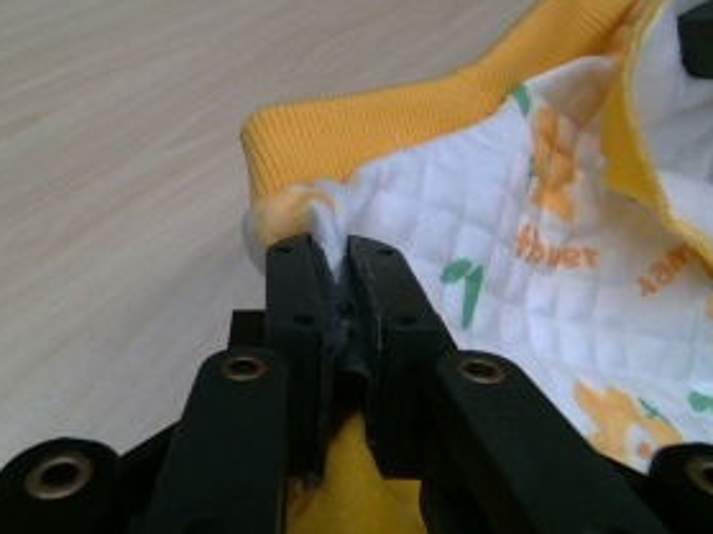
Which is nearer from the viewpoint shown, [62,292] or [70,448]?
[70,448]

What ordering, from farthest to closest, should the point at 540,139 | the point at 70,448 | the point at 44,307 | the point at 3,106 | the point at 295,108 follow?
1. the point at 3,106
2. the point at 44,307
3. the point at 540,139
4. the point at 295,108
5. the point at 70,448

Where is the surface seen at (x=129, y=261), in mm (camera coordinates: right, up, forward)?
(-94, 2, 218)

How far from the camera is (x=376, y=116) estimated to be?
110 mm

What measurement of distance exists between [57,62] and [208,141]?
97mm

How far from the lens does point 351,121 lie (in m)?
0.107

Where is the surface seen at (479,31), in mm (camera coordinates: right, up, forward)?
(71, 140, 338)

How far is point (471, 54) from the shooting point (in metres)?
0.325

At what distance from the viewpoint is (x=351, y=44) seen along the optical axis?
0.313 metres

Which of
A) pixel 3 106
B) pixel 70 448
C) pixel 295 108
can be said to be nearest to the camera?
pixel 70 448

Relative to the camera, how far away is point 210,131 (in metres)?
0.262

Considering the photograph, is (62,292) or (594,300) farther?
(62,292)

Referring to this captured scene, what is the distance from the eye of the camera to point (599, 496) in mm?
53

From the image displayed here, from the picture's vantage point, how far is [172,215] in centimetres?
23.3

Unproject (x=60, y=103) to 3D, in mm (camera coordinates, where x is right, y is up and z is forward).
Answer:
(-146, 81, 255)

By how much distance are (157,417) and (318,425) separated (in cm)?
13.2

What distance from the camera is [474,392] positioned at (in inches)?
2.65

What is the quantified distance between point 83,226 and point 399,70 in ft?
0.614

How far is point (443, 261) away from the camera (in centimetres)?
10.6

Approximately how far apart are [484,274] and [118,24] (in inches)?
10.74

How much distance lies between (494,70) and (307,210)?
0.062 metres

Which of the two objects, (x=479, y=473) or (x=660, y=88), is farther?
(x=660, y=88)
